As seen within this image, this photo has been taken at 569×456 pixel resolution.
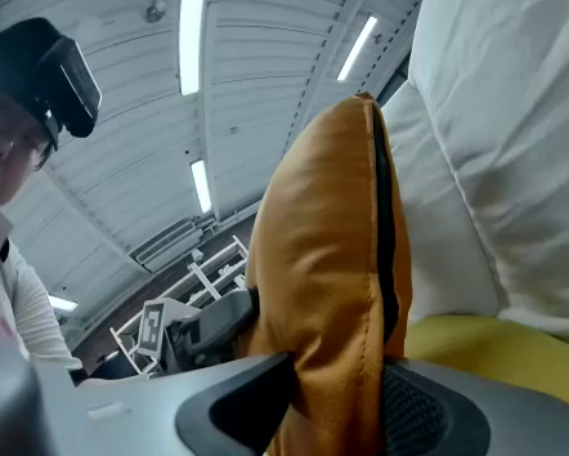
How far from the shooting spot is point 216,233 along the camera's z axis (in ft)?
14.95

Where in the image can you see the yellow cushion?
(524,349)

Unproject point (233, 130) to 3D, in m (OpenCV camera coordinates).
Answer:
(-0.864, -1.583, 3.197)

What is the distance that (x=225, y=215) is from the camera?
15.687 feet

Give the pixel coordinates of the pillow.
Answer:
(332, 272)

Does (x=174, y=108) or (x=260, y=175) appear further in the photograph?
(x=260, y=175)

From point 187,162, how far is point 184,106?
3.056ft

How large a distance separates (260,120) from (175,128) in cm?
145.0

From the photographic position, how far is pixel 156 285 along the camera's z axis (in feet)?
12.94

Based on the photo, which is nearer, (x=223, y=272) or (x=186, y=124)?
(x=186, y=124)

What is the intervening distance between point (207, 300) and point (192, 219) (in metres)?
1.63

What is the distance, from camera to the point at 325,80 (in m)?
3.29

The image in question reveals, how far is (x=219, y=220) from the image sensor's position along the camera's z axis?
454.8 cm

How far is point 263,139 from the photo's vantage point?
383.1cm

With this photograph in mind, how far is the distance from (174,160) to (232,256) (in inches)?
87.27

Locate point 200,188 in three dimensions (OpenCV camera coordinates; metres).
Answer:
(-1.338, -0.632, 3.160)

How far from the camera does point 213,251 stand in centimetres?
440.2

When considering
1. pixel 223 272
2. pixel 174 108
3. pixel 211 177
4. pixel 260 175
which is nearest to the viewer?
pixel 174 108

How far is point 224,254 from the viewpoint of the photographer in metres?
4.02
